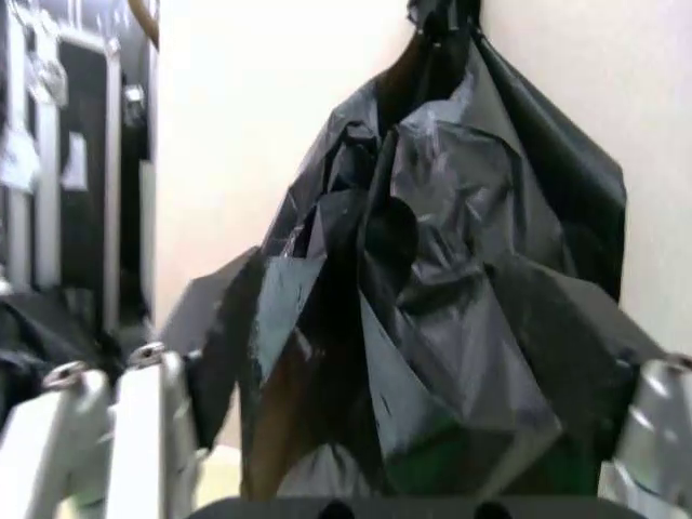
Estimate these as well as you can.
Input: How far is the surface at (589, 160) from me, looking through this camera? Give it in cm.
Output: Approximately 25.2 centimeters
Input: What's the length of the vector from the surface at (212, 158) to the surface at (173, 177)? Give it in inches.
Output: Approximately 5.1 inches
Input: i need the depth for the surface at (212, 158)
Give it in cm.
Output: Approximately 59.8 centimeters
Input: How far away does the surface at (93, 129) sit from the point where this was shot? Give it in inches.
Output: Approximately 39.9 inches
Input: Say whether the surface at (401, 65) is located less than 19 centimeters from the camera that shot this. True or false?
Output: False
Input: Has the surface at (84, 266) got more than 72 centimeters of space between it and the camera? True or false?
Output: True
